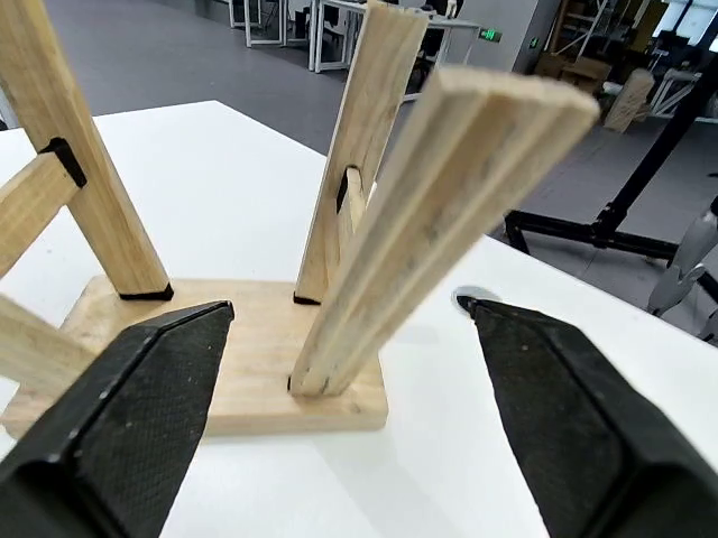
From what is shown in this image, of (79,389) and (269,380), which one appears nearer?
(79,389)

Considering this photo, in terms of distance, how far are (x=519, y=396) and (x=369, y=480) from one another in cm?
18.5

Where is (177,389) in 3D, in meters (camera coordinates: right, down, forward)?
(-0.038, 0.021, 0.072)

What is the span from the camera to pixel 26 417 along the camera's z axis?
0.197m

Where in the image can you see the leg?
(439, 224)

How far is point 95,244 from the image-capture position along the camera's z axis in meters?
0.232

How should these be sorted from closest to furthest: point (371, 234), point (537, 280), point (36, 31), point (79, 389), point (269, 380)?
point (79, 389) < point (371, 234) < point (36, 31) < point (269, 380) < point (537, 280)

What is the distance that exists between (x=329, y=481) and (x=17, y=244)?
0.207 meters

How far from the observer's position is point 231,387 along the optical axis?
23.4 cm

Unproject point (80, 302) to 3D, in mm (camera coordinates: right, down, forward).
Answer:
(-217, 10, 268)

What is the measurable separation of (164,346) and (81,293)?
310mm

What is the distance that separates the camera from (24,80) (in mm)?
153

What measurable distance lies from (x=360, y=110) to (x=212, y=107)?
2.117ft

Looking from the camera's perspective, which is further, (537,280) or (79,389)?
(537,280)

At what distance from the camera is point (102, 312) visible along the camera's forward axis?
0.869ft

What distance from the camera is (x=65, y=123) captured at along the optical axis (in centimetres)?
17.2

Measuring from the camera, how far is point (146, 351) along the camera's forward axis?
0.208 feet

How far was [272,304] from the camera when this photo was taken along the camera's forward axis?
0.298 meters
